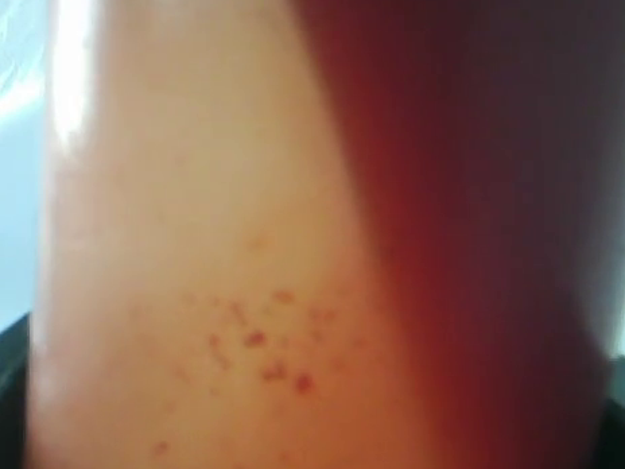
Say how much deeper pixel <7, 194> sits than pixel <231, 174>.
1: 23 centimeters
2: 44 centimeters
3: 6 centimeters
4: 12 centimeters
2
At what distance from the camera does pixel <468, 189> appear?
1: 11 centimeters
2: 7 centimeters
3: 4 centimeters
2
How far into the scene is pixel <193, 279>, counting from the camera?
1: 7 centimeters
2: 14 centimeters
1
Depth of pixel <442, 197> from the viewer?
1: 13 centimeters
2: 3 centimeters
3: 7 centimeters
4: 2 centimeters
3
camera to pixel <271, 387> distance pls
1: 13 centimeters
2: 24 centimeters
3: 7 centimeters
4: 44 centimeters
3
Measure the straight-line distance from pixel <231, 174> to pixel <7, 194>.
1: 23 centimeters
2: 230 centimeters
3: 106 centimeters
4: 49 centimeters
4
